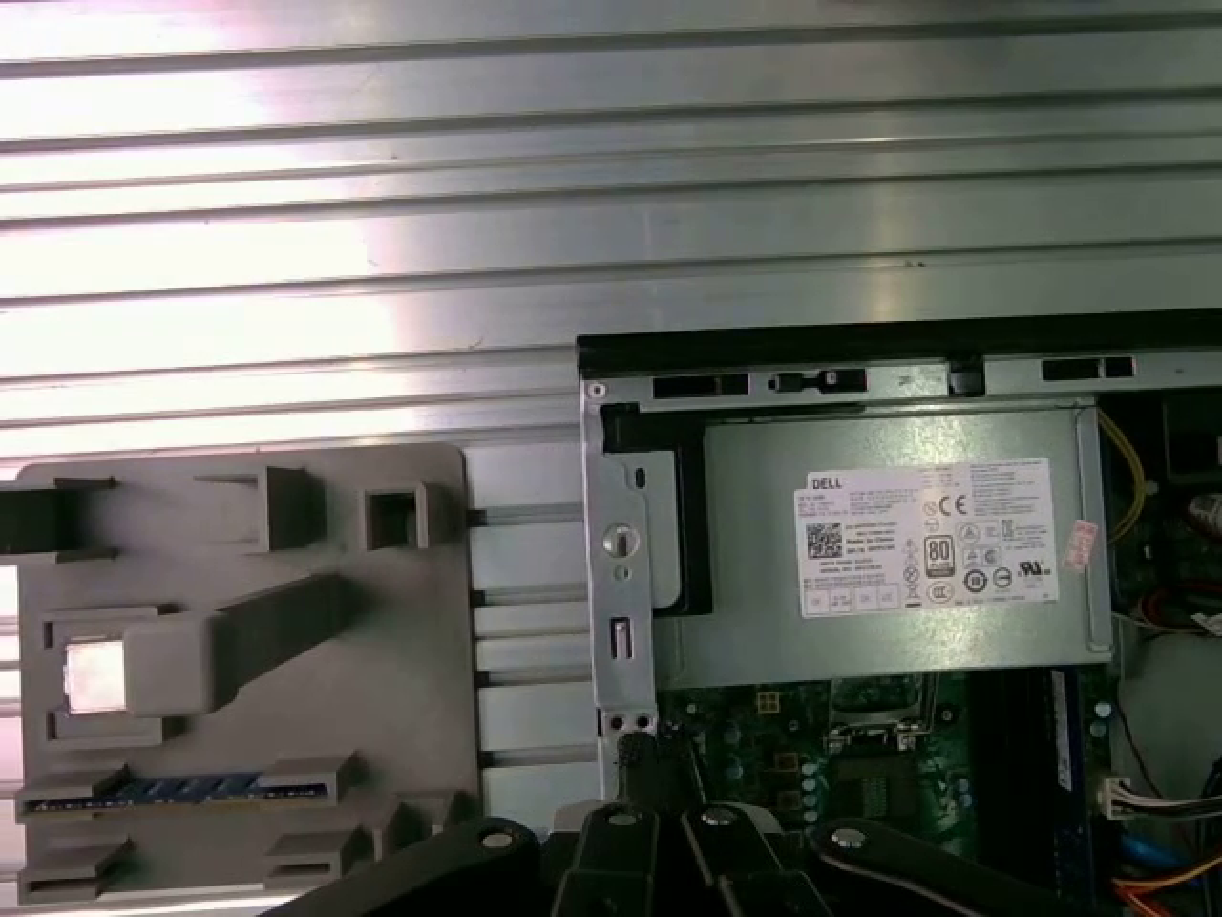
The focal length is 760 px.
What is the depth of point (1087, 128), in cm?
39.1
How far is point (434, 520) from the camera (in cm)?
34.3
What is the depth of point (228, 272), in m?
0.38
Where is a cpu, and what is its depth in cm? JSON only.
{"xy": [96, 677], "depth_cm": 35.0}
